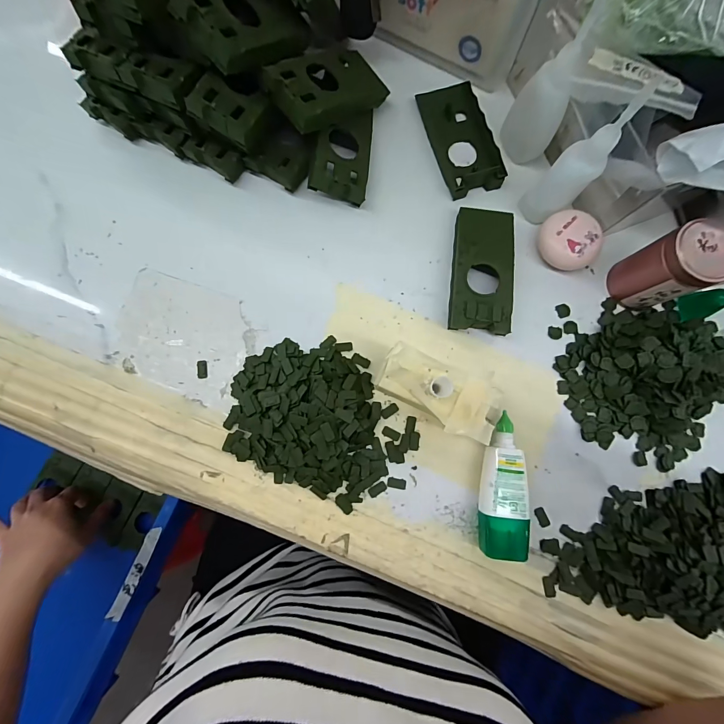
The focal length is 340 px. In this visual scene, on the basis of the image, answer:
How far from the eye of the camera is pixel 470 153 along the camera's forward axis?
0.305 meters

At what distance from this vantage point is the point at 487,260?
0.270m

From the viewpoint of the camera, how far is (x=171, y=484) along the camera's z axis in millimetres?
257

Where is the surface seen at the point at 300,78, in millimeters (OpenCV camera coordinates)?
(-45, -205, 246)

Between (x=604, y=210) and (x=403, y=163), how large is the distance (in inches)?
6.61

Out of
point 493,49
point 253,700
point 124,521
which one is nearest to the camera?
point 253,700

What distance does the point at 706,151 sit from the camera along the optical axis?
20.1 centimetres

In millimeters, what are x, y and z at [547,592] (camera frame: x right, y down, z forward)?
(135, 168, 247)

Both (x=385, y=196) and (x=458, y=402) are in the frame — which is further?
(x=385, y=196)

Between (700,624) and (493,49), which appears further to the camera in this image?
(493,49)

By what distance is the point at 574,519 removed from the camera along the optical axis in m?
0.258

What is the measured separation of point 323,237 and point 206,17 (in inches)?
5.83

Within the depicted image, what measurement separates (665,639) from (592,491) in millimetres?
105

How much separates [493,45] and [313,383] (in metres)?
0.318

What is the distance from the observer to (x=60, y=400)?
0.860 ft

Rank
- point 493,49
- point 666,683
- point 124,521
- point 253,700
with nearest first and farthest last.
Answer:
point 253,700 → point 666,683 → point 493,49 → point 124,521

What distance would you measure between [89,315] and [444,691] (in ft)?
1.200

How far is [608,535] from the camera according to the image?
25.2 centimetres

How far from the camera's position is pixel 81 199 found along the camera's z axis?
29.3 centimetres

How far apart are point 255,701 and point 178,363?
218 millimetres

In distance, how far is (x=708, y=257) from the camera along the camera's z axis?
22.3 centimetres

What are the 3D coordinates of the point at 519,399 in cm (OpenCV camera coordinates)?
(12.6, 3.0, 27.3)
